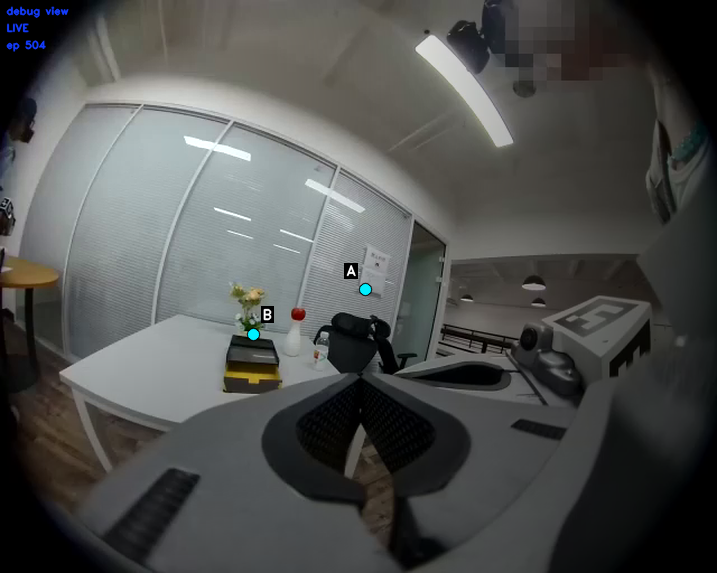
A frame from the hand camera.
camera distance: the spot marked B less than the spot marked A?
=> Yes
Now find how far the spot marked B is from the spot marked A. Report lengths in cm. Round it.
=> 112
